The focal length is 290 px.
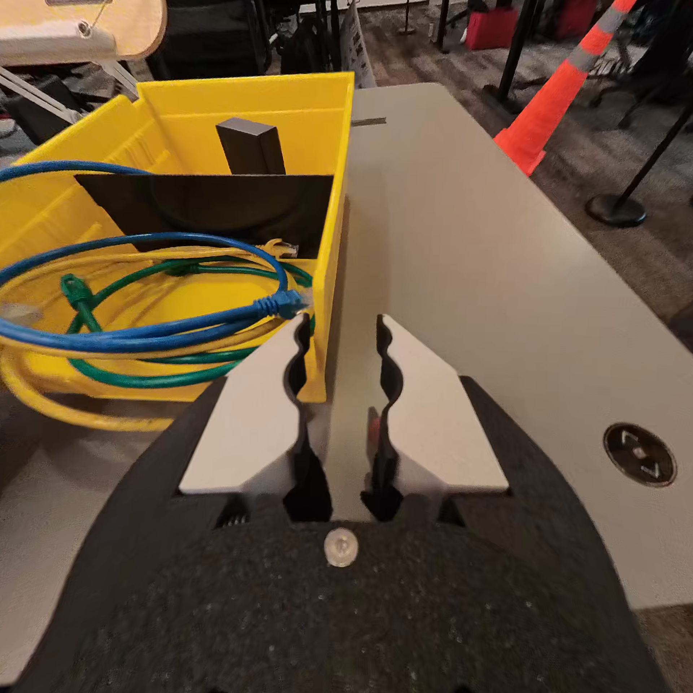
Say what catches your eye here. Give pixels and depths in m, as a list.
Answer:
- blue plug (287, 301): 0.149 m
- switch (251, 148): 0.249 m
- grey table (487, 262): 0.264 m

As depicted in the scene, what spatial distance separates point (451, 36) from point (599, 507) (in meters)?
5.171

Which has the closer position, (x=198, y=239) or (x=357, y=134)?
(x=198, y=239)

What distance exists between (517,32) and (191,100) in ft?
9.392

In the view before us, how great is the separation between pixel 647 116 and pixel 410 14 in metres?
4.082

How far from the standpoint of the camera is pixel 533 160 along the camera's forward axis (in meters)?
1.567

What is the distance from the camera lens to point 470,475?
6.5cm

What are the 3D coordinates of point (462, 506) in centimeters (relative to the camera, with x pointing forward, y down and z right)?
(5.9, 3.2, 2.4)

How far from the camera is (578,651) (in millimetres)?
39

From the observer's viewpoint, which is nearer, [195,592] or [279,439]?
[195,592]

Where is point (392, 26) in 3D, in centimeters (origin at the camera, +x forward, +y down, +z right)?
(398.4, -438.4, 63.6)

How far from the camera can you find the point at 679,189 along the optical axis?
4.827 feet

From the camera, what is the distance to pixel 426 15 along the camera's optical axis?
411.9cm

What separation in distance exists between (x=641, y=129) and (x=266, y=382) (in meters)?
2.985

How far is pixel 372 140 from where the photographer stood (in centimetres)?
42.6

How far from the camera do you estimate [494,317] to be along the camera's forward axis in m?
0.228

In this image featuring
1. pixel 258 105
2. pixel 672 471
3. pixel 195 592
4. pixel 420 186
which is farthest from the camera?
pixel 420 186

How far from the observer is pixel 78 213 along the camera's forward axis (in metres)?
0.220
